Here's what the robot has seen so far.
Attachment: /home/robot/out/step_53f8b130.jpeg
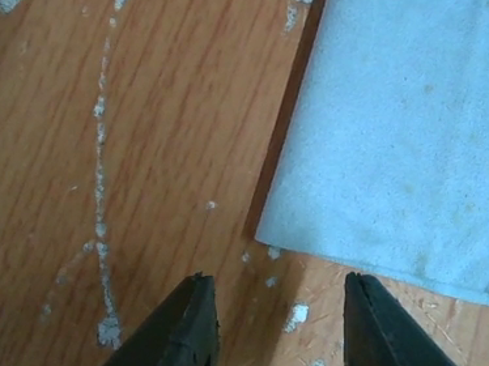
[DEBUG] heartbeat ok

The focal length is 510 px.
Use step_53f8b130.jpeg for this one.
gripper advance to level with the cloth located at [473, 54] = 45 mm.
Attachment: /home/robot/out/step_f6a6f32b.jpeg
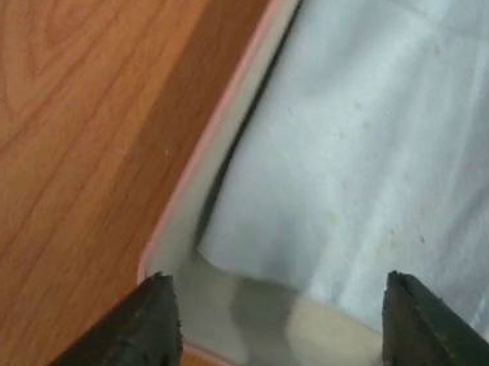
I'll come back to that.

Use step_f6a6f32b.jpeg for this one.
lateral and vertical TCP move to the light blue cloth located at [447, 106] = 40 mm to the right and 24 mm up.
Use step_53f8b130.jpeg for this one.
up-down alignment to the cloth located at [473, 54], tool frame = 35 mm up.
